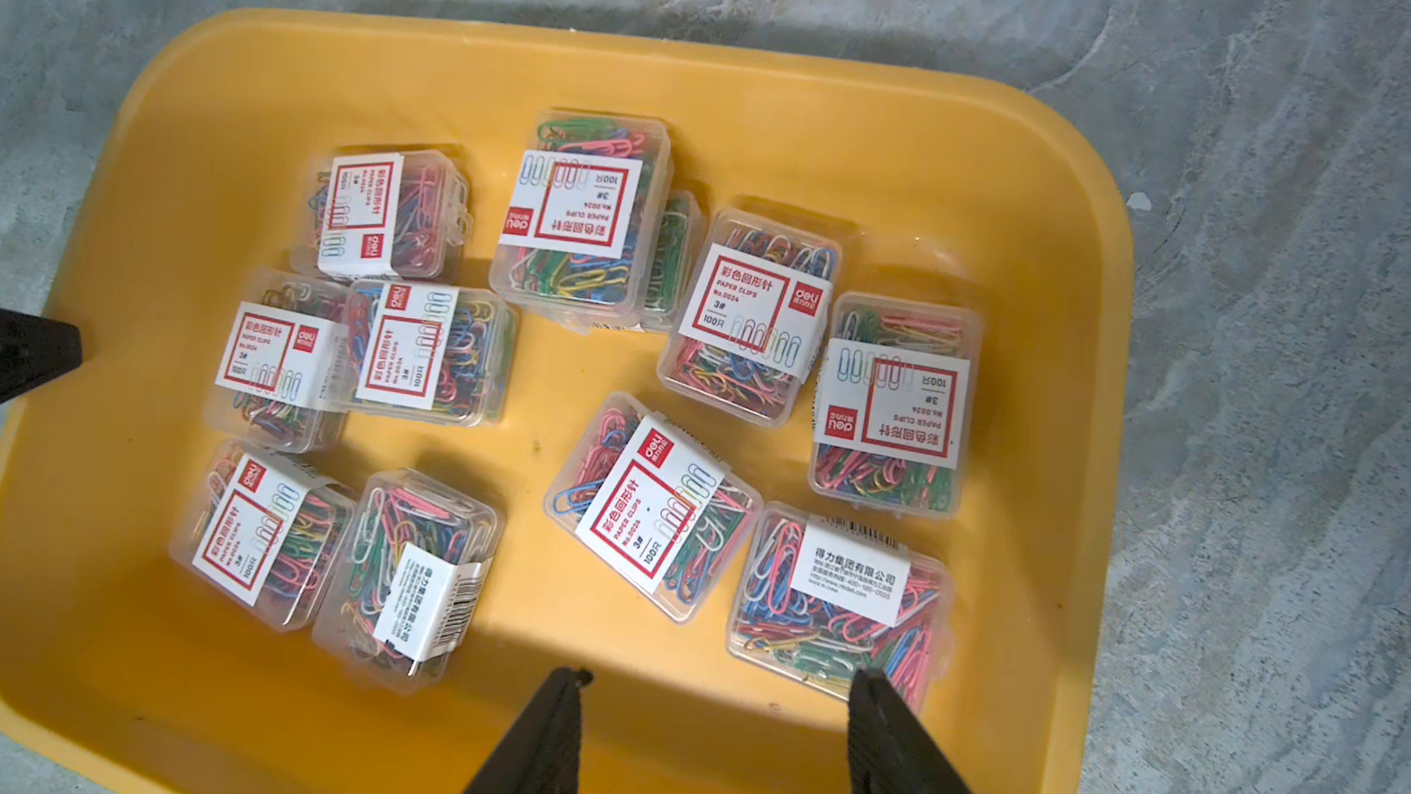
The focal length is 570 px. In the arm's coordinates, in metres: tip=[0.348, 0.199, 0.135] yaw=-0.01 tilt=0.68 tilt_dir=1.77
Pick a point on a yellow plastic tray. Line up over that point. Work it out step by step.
Yellow plastic tray: at (125, 672)
Where the gripper would land: (758, 598)
Error right in the image ≈ -0.246 m
Error up in the image ≈ -0.030 m
Image right, in the arm's axes = (cos(yaw), sin(yaw)) = (cos(-0.01), sin(-0.01)) = (1.000, -0.010)
Image up, in the arm's axes = (-sin(yaw), cos(yaw)) = (0.010, 1.000)
Move = error right * image right + error up * image up = -0.246 * (1.000, -0.010) + (-0.030) * (0.010, 1.000) = (-0.246, -0.028) m
Target = tip + move = (0.348, 0.199) + (-0.246, -0.028) = (0.102, 0.171) m
Length of the move = sqrt((-0.246)^2 + (-0.028)^2) = 0.248 m
Lined up before the move (within 0.02 m)? 0.248 >= 0.02, so no
